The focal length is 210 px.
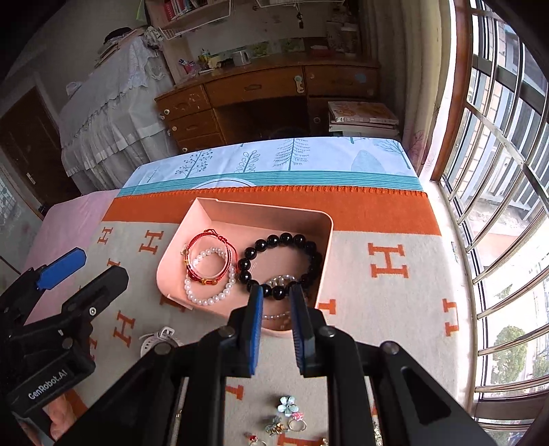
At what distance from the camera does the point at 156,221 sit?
1.080 feet

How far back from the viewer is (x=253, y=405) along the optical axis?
0.16 m

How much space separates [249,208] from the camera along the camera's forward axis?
0.798ft

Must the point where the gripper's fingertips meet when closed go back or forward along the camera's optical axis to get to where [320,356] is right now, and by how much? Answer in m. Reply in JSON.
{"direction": "back", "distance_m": 0.060}

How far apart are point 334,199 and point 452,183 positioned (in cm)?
75.4

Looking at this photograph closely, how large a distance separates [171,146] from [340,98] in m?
1.09

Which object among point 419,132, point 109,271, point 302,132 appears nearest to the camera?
point 109,271

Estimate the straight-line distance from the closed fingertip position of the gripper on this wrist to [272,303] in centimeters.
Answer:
9.2

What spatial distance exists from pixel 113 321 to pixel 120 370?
0.08 meters

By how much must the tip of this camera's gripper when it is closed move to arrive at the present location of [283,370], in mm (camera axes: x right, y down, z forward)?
(7, 94, 45)

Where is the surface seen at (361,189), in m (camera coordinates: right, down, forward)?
(0.125, -0.068, 0.281)

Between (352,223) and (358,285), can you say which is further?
(352,223)

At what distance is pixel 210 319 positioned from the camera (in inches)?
8.53

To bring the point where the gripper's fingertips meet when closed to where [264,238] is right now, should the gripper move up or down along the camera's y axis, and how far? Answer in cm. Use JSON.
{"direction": "up", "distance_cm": 3.4}

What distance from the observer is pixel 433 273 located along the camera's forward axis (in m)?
0.19

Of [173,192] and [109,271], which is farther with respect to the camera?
[173,192]

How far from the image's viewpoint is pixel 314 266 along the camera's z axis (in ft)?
0.70

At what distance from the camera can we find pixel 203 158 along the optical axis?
416 millimetres

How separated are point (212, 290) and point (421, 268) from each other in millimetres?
249

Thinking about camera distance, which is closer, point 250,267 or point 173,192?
point 250,267

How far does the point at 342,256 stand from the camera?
23.1 cm

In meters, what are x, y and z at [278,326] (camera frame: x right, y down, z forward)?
(0.003, 0.091, 0.199)

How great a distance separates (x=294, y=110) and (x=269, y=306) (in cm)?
112.3

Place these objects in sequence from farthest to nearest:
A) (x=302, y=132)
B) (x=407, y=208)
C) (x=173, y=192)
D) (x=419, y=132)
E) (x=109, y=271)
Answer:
(x=302, y=132)
(x=419, y=132)
(x=173, y=192)
(x=407, y=208)
(x=109, y=271)

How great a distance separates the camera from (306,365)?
0.07 metres

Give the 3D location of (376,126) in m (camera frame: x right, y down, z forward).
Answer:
(0.356, -0.388, 0.603)

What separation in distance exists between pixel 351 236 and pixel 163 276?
22.6 cm
